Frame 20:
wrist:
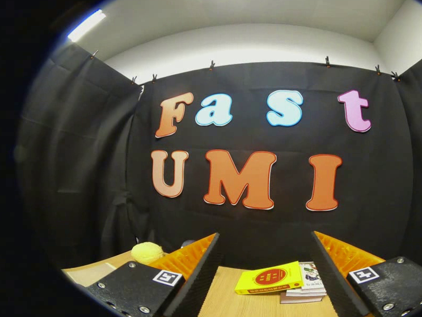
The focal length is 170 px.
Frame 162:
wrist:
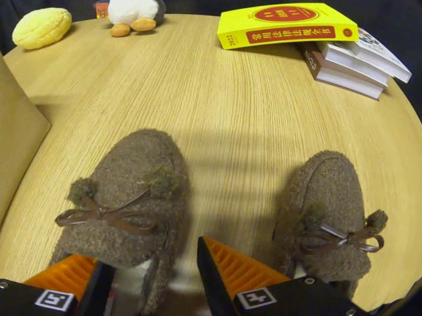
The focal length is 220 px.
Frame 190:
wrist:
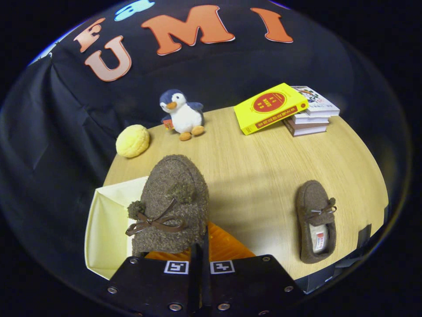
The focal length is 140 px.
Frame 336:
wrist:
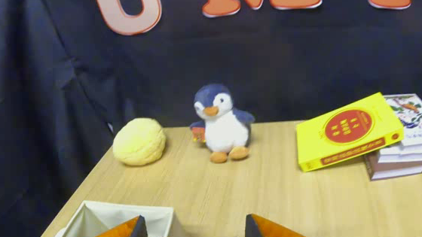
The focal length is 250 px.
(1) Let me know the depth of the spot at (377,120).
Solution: 483 mm
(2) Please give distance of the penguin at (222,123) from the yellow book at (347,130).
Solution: 317 mm
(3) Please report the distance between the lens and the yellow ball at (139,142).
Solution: 661 mm
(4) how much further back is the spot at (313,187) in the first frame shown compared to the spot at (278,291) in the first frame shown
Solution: 262 mm
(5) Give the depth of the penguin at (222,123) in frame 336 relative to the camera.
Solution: 635 mm
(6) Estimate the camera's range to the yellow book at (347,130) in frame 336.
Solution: 523 mm
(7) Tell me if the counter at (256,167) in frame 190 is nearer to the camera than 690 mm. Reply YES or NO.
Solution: YES
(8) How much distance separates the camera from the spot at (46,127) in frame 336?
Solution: 928 mm
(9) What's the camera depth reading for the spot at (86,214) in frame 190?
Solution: 612 mm
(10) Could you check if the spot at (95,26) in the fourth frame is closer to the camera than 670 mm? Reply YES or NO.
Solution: NO
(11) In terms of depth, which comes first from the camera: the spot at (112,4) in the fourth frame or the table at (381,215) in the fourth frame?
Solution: the table at (381,215) in the fourth frame
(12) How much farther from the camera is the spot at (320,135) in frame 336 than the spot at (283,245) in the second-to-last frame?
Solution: 338 mm
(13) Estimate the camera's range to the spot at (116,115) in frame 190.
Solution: 767 mm
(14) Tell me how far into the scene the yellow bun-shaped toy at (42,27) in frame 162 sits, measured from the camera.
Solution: 318 mm
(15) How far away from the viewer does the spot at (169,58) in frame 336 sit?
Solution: 849 mm
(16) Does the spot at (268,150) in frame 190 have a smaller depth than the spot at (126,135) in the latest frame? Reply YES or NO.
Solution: YES
